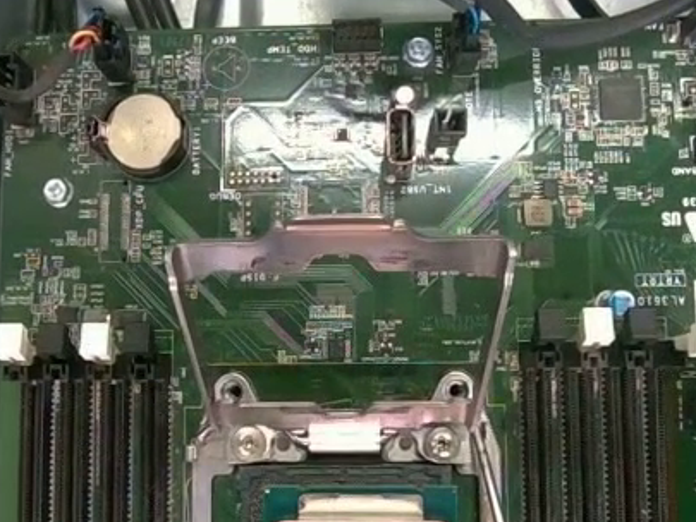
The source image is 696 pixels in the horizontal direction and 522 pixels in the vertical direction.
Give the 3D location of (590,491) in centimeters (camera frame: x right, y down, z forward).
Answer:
(5.8, 5.6, 16.2)

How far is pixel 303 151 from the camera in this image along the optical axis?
0.585 feet

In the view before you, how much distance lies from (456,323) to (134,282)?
0.082m

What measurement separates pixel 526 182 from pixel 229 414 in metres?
0.095

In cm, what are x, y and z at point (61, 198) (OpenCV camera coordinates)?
(-7.4, -1.6, 17.5)

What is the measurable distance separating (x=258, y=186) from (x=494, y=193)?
6.0 centimetres

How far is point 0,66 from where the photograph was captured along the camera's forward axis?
0.171 m

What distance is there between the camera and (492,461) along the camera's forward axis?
0.538 ft

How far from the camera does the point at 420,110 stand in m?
0.180

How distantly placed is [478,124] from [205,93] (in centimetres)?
7.2

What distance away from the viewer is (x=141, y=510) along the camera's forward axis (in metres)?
0.163

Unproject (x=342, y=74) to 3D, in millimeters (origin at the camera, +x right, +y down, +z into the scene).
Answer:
(-1, -48, 182)

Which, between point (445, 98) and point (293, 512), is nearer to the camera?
point (293, 512)

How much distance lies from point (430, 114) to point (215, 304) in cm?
7.4

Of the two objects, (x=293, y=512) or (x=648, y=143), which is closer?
(x=293, y=512)

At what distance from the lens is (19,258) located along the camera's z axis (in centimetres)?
17.4

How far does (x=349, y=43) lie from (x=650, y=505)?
13.7 centimetres

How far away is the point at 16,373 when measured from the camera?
16.0 cm

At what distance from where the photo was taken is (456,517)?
15.5 centimetres

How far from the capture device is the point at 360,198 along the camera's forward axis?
0.579ft
